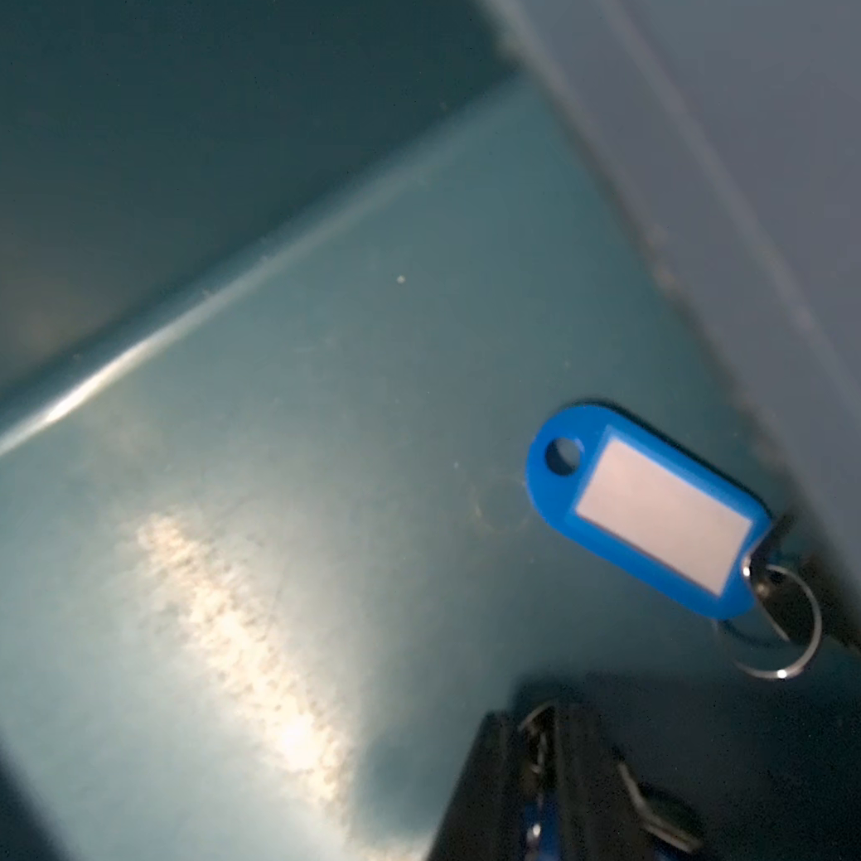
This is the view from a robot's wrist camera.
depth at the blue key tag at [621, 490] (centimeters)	10
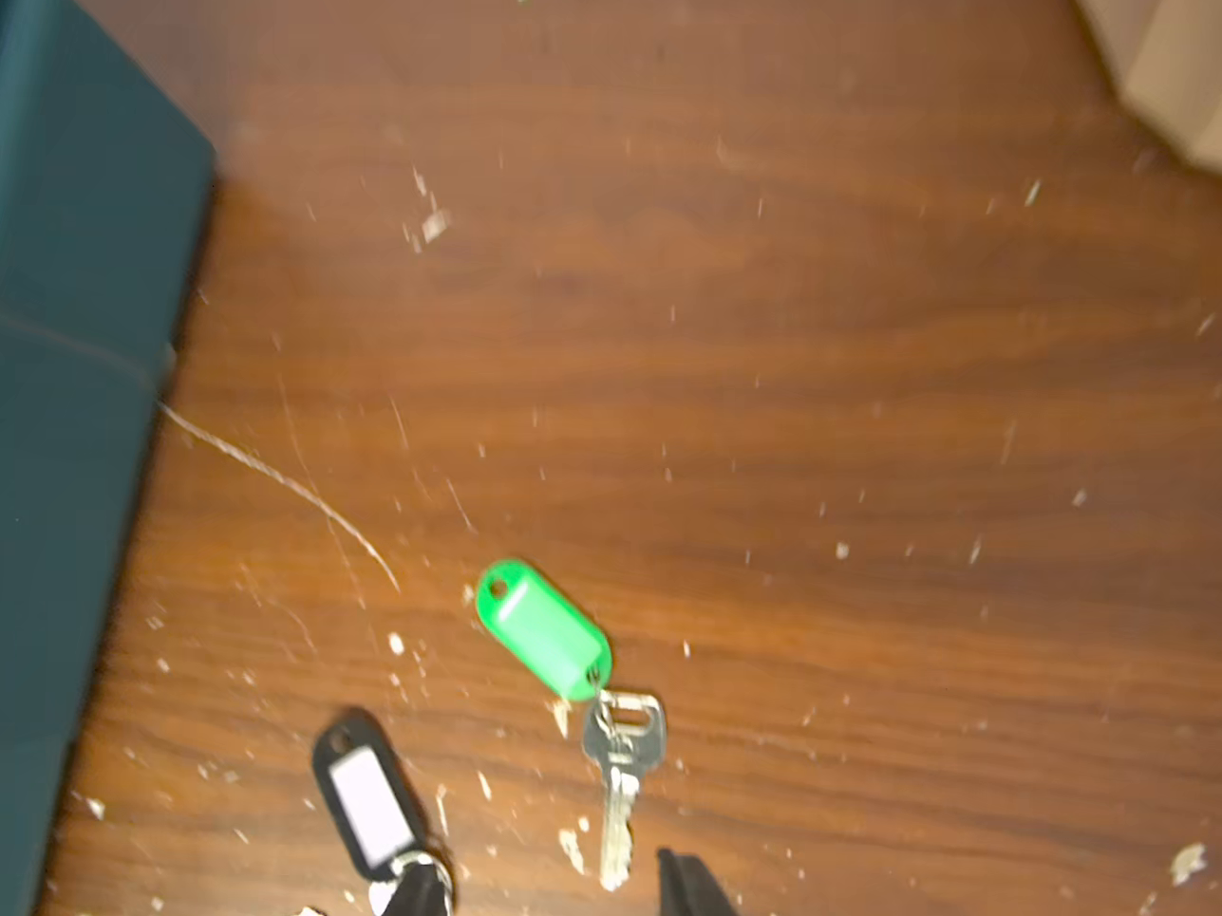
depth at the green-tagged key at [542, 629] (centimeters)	20
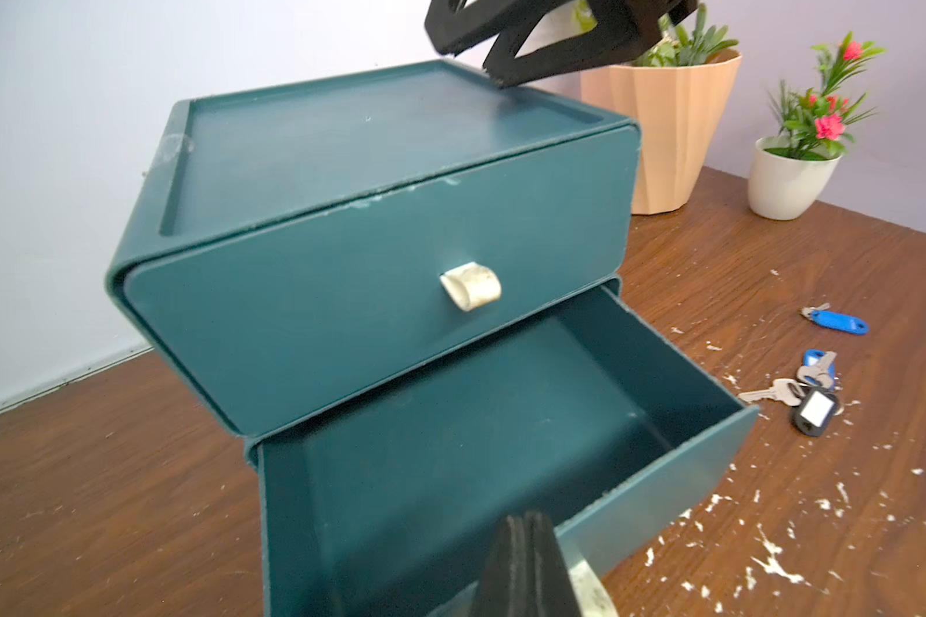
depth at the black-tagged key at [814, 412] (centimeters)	31
